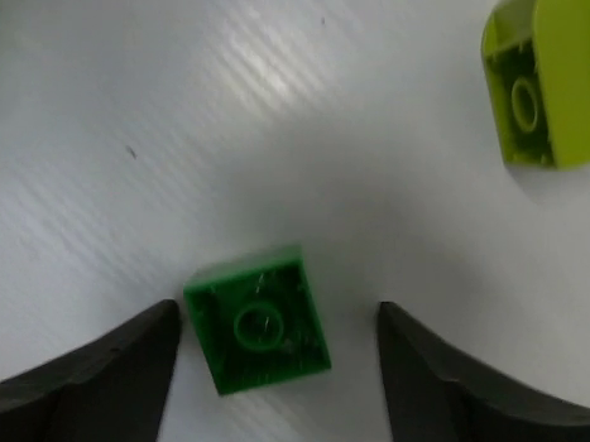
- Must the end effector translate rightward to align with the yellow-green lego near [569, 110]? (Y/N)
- Y.
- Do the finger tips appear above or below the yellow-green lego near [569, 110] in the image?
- Below.
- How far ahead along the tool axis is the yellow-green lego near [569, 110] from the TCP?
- Approx. 12 mm.
